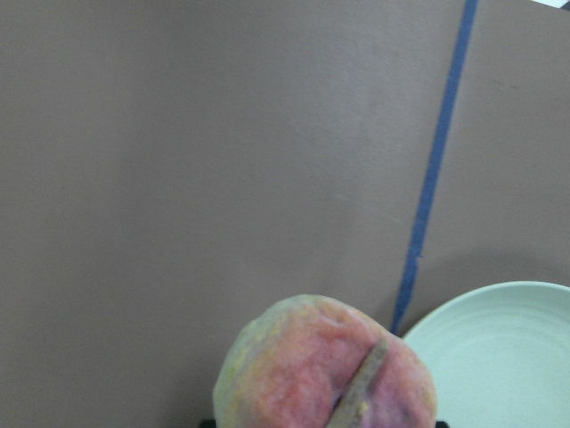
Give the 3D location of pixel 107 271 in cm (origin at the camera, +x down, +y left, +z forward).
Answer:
(3.9, 11.9, 27.5)

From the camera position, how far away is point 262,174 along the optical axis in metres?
0.292

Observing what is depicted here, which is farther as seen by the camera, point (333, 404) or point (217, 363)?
point (217, 363)

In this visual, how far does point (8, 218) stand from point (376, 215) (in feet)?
0.822

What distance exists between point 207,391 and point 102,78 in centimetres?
22.6

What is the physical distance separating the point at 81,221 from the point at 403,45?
0.266 meters

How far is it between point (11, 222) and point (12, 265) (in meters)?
0.028

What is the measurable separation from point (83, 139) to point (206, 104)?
0.088m

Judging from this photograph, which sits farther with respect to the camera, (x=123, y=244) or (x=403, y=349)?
(x=123, y=244)

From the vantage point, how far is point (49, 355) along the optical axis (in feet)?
0.873

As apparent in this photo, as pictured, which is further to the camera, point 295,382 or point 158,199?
point 158,199

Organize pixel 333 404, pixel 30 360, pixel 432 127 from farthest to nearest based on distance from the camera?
pixel 432 127, pixel 30 360, pixel 333 404

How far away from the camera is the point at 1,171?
0.908 ft

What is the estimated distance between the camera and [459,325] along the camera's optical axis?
10.83 inches

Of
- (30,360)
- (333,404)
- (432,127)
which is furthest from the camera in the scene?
(432,127)

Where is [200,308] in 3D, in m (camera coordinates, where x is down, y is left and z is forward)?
(0.065, 0.057, 0.277)

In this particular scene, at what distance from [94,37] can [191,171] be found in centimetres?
12.0

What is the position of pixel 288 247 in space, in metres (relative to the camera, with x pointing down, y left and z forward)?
(0.024, -0.001, 0.287)

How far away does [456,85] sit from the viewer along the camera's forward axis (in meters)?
0.313

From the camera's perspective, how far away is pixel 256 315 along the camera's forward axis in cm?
27.9

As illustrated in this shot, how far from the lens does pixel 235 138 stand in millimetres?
293

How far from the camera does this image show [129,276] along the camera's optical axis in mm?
276

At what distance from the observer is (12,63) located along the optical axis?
0.286 meters
